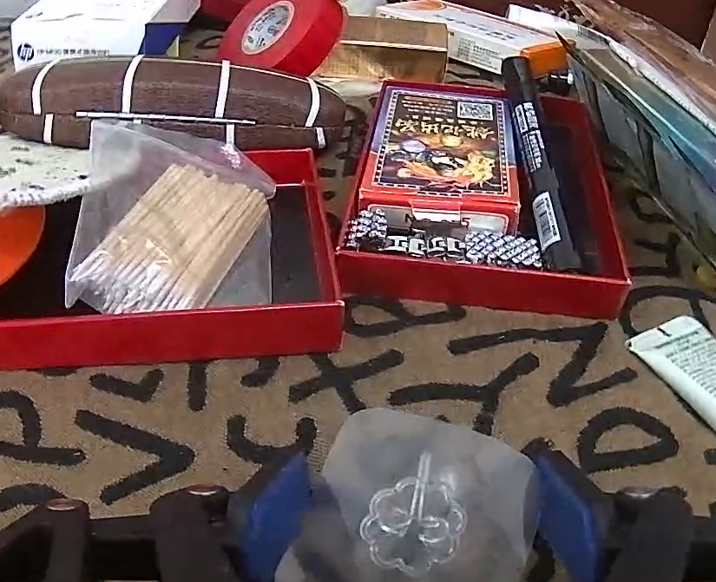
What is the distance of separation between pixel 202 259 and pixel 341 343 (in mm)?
53

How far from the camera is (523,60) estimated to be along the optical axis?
0.972ft

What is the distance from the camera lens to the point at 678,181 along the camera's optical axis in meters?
0.239

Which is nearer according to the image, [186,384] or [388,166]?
[186,384]

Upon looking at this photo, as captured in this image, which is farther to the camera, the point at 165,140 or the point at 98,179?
the point at 165,140

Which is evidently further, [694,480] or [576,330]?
[576,330]

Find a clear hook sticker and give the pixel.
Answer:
(410, 530)

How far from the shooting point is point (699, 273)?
243 mm

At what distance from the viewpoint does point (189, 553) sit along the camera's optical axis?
0.268ft

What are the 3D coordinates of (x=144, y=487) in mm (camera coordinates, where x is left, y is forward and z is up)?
(56, 155, -50)

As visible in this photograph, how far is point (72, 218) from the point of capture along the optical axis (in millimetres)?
220

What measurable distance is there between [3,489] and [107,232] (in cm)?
8.4

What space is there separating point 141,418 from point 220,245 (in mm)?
68

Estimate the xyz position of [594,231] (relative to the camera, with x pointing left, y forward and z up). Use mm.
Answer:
(-89, 232, 23)

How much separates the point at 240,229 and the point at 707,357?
0.170 meters

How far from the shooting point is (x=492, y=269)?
209mm

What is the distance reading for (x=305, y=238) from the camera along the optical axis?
0.771 ft

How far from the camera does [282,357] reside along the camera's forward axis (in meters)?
0.194
